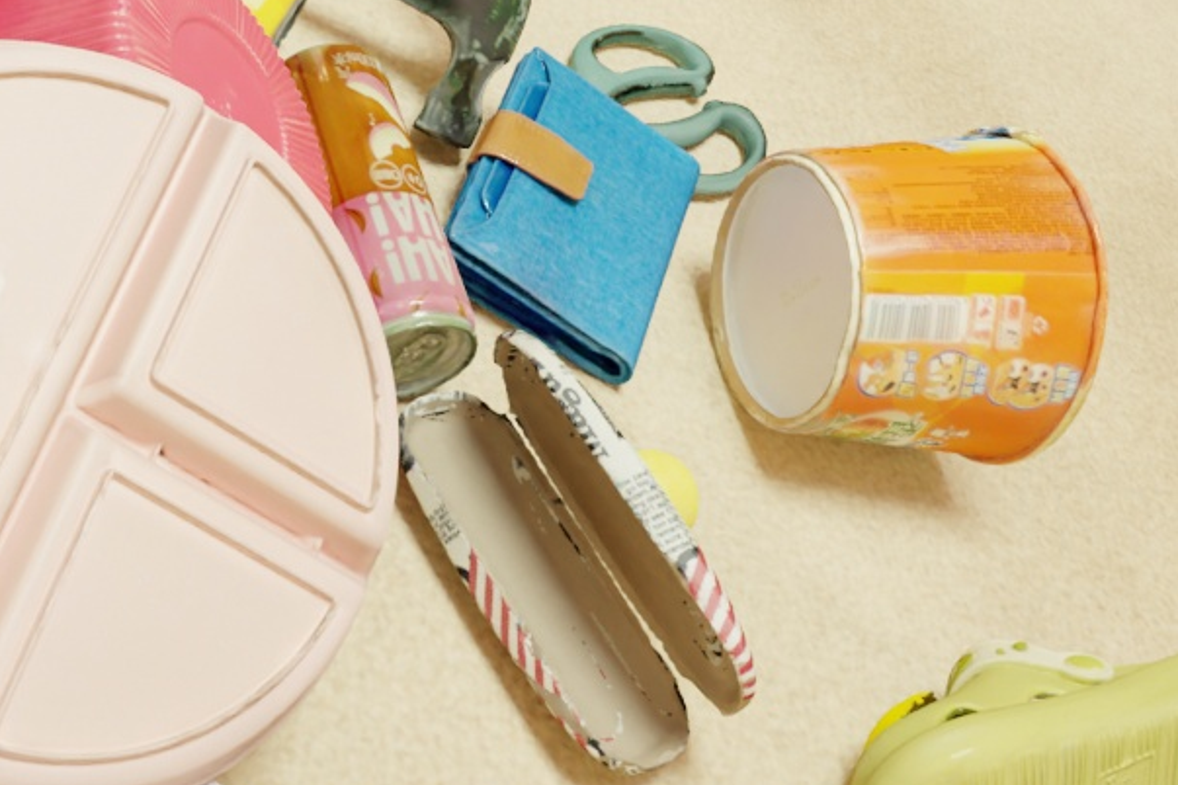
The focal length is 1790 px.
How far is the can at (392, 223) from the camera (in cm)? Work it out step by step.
Endpoints: (323, 44), (444, 384)
Physical span ≈ 14.7 cm
Span in the image = √((444 − 323)² + (384 − 44)²) = 361 px
Depth = focal length × physical span ÷ span in the image = 1790 × 14.7 ÷ 361 = 72.9 cm
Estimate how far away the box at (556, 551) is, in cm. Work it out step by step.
Endpoints: (438, 391), (679, 755)
Physical span ≈ 16.1 cm
Span in the image = √((679 − 438)² + (755 − 391)²) = 437 px
Depth = focal length × physical span ÷ span in the image = 1790 × 16.1 ÷ 437 = 65.9 cm
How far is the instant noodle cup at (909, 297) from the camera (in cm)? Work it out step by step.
Endpoints: (708, 297), (1107, 297)
Physical span ≈ 17.3 cm
Span in the image = 1107 − 708 = 399 px
Depth = focal length × physical span ÷ span in the image = 1790 × 17.3 ÷ 399 = 77.6 cm
